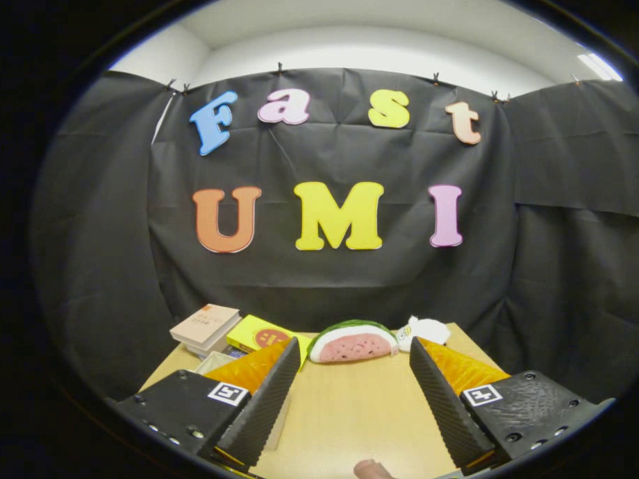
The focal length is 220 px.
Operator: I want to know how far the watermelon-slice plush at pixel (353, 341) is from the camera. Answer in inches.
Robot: 22.9 inches
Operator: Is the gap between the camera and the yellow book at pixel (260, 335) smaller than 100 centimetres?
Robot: yes
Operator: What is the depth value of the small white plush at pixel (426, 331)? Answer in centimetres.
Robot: 60.0 centimetres
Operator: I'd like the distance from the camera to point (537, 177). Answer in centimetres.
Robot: 57.6 centimetres
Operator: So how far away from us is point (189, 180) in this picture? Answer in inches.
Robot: 35.3 inches
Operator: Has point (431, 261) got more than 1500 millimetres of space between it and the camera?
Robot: no
